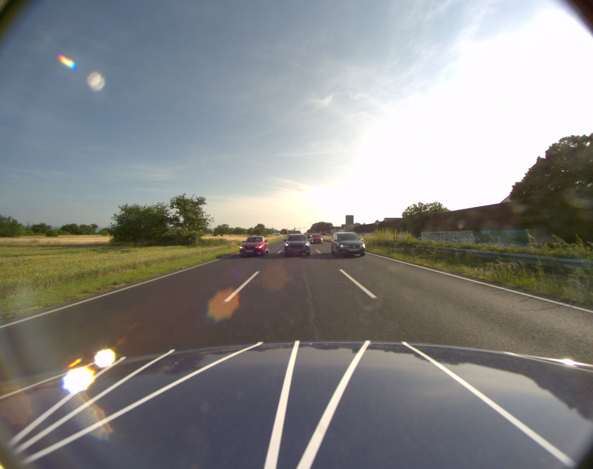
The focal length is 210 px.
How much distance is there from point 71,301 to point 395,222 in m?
72.3

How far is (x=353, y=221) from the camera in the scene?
1257 inches

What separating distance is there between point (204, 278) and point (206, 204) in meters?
31.6

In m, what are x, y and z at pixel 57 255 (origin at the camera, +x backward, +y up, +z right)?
(-18.11, -1.61, -20.84)

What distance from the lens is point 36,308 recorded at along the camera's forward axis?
511 centimetres

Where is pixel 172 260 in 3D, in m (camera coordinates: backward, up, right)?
(-16.31, -1.86, -9.79)

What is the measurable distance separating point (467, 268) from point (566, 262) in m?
2.67

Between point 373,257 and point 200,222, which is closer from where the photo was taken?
point 373,257

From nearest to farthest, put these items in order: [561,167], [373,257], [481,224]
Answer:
1. [373,257]
2. [561,167]
3. [481,224]

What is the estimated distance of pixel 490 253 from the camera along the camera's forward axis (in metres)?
8.35

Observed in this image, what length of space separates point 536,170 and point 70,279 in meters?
38.2

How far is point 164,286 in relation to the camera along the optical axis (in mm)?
7385

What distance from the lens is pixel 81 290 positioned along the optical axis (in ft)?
23.0

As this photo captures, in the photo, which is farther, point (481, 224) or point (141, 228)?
point (141, 228)

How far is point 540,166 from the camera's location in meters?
21.6

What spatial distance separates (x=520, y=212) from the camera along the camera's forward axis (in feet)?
79.5

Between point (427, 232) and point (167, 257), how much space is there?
49333 millimetres

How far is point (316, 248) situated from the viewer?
2297 cm

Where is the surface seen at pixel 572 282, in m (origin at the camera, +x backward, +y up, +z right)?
(-5.06, -1.10, 6.69)

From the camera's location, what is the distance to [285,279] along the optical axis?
7776mm

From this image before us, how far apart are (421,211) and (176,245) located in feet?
171

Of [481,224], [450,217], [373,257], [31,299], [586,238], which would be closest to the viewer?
[31,299]

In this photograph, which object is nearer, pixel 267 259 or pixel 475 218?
pixel 267 259
